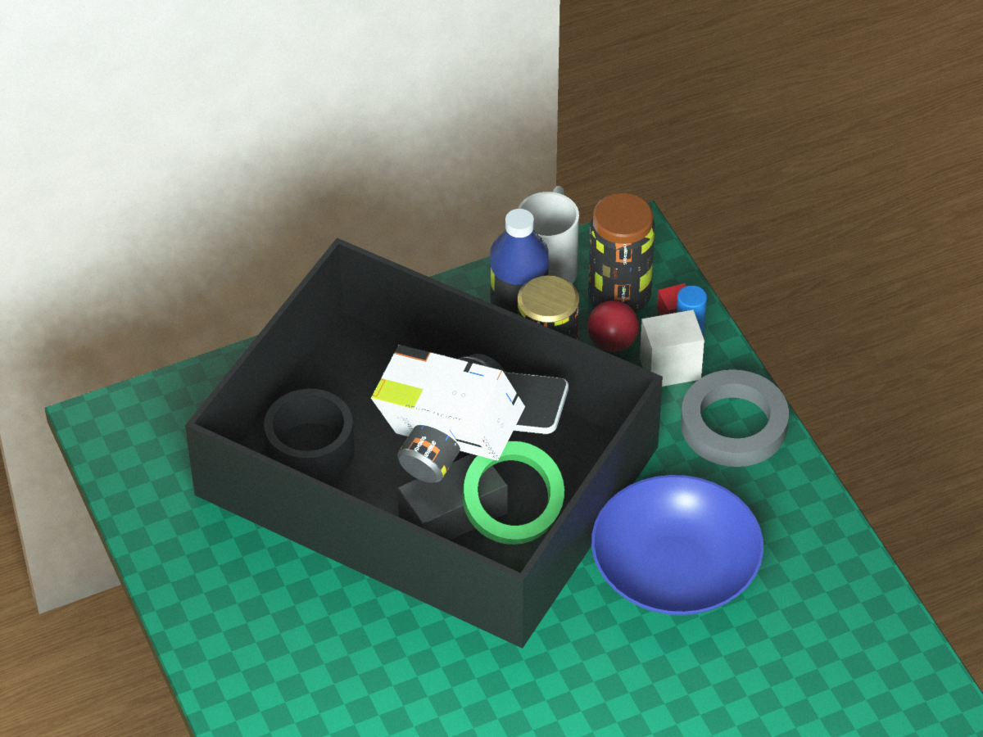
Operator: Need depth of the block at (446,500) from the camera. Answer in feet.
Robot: 9.9
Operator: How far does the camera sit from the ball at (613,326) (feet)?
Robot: 10.4
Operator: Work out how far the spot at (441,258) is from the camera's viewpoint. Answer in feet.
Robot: 12.2
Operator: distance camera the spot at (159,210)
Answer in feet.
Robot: 11.3
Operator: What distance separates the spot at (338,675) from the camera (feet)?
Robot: 9.6
